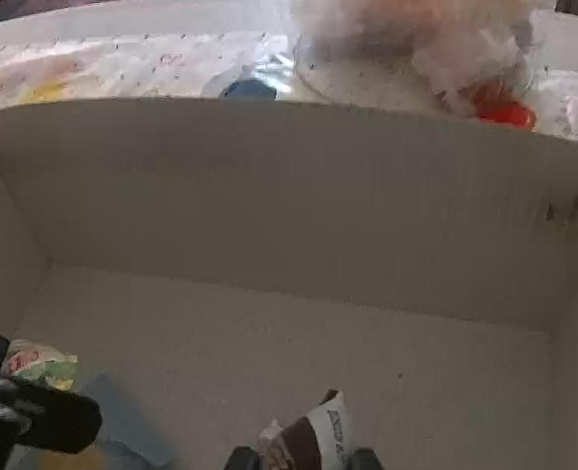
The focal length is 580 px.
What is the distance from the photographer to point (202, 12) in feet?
1.741

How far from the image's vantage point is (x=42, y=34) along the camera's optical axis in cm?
56.9

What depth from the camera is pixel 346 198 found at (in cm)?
22.7

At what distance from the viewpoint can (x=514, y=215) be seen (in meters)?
0.206

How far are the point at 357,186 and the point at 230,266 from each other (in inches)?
3.29

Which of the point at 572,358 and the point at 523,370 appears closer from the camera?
the point at 572,358

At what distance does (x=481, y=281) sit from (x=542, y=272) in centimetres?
2.7

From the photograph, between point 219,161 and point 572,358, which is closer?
point 572,358

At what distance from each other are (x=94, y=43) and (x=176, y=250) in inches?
13.19

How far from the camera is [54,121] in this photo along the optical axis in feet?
0.790

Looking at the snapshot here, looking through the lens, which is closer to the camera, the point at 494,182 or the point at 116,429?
the point at 494,182

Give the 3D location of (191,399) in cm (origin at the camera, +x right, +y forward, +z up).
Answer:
(-4.3, 24.6, -7.2)

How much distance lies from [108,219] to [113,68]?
248mm

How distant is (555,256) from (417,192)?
6.1 centimetres

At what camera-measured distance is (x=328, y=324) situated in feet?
0.866

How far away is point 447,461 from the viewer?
21.3cm

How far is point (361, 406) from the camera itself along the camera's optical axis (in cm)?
23.5

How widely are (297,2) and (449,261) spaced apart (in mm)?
249

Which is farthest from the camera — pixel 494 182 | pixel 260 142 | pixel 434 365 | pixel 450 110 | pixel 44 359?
pixel 450 110

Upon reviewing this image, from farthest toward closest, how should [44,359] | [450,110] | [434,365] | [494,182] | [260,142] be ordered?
[450,110] → [434,365] → [260,142] → [494,182] → [44,359]

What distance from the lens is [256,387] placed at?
24.6 cm

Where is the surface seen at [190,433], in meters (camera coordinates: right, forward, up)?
(-0.042, 0.234, -0.083)

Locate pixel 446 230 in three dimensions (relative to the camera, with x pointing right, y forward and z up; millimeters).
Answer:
(61, 222, 3)
